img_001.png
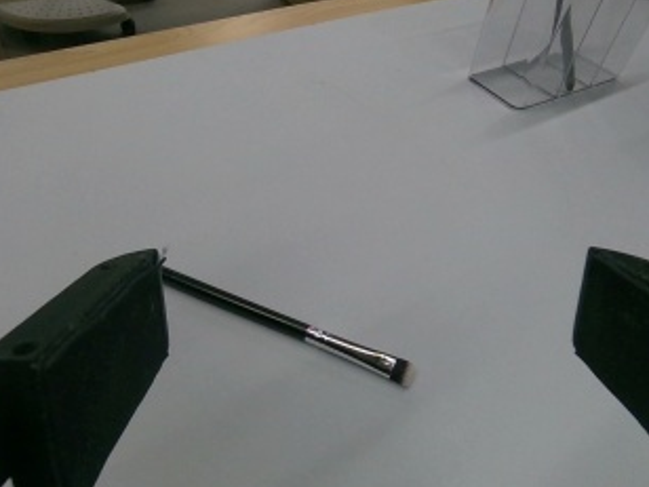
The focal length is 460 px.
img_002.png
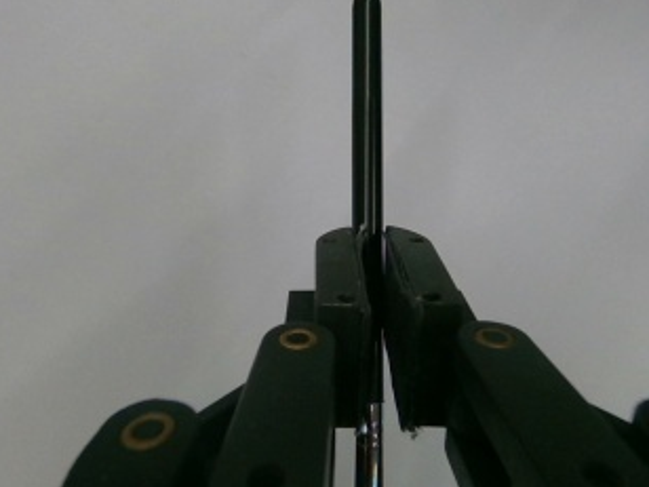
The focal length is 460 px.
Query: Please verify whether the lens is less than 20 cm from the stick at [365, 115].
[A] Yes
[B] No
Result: A
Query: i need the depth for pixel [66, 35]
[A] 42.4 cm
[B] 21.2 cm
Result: B
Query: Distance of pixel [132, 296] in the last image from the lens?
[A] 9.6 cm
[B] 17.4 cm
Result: B
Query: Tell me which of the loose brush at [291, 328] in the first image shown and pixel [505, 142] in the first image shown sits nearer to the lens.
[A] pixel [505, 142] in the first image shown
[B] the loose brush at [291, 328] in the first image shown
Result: B
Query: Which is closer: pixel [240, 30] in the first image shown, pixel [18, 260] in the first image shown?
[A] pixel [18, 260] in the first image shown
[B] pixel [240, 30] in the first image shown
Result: A
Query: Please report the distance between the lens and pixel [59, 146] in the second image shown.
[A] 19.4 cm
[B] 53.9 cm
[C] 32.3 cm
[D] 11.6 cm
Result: A
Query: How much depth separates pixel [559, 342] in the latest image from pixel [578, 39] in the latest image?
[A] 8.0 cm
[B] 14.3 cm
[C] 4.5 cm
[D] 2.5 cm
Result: C
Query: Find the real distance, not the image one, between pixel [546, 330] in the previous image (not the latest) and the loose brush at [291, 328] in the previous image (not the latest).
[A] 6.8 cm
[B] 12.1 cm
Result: B
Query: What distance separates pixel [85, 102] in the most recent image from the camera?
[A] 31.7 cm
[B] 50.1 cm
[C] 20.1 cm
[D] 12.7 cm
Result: C
